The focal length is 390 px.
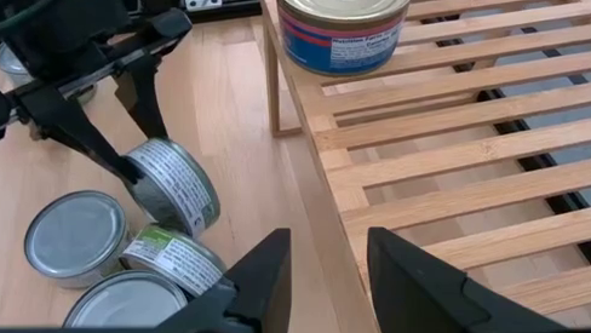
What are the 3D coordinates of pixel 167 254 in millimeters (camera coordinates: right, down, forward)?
(-90, 62, 272)

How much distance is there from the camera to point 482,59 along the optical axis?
27.5cm

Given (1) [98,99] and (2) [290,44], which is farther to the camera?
(1) [98,99]

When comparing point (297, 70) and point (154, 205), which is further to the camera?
point (154, 205)

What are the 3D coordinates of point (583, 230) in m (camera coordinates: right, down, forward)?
(0.142, 0.032, 0.195)

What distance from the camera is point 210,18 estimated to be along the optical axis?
58.4cm

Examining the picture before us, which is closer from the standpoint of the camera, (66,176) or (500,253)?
(500,253)

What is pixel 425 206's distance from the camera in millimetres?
203

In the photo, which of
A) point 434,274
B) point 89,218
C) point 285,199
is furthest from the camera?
point 285,199

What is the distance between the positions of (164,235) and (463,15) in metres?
0.284

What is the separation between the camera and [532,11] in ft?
1.000

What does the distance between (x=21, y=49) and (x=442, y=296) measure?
0.921 ft

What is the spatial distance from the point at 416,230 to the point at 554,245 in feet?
0.636

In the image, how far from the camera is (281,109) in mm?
473

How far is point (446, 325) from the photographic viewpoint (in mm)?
63

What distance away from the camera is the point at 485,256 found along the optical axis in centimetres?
18.6

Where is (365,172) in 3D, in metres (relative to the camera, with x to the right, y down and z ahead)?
(0.038, 0.003, 0.217)

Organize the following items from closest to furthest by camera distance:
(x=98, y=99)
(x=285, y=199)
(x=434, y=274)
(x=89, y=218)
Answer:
(x=434, y=274) → (x=89, y=218) → (x=285, y=199) → (x=98, y=99)

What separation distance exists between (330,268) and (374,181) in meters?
0.169

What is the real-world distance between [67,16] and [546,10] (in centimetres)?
33.4

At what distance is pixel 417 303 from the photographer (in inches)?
2.89

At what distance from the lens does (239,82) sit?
0.508 metres

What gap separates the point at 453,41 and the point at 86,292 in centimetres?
31.5
